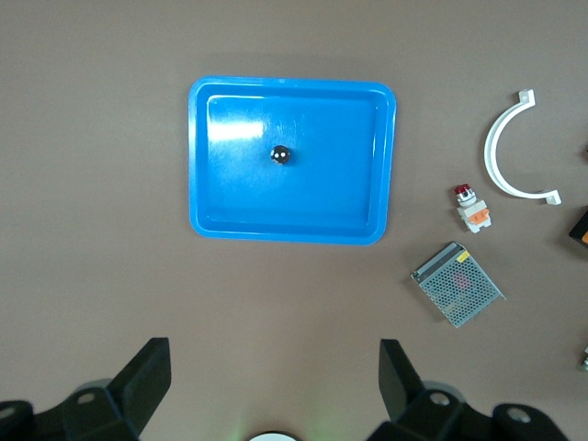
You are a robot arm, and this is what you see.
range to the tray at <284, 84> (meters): 0.57
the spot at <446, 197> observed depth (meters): 0.62
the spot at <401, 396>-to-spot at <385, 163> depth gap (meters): 0.47
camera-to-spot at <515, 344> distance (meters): 0.67
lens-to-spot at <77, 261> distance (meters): 0.65
